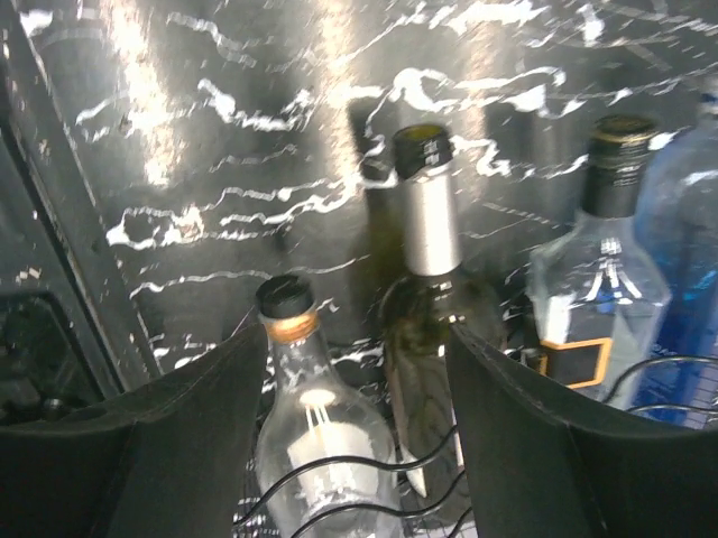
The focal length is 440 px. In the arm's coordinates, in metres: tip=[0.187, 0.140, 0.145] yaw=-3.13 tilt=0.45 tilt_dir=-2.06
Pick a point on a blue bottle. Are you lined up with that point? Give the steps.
Blue bottle: at (677, 218)
Going straight down, the gripper lands at: (307, 208)
Gap right in the picture ~ 0.210 m
Gap up in the picture ~ -0.001 m
Picture right, in the arm's axes = (cos(yaw), sin(yaw)) = (cos(-3.13), sin(-3.13)) = (-1.000, -0.012)
Picture up, in the arm's axes = (-sin(yaw), cos(yaw)) = (0.012, -1.000)
Move = gap right * picture right + gap up * picture up = 0.210 * (-1.000, -0.012) + (-0.001) * (0.012, -1.000) = (-0.210, -0.002) m
Goal = tip + move = (0.187, 0.140) + (-0.210, -0.002) = (-0.023, 0.138) m
Length of the move = sqrt((-0.210)**2 + (-0.002)**2) = 0.210 m
Lined up (within 0.02 m)? 0.210 >= 0.02, so no
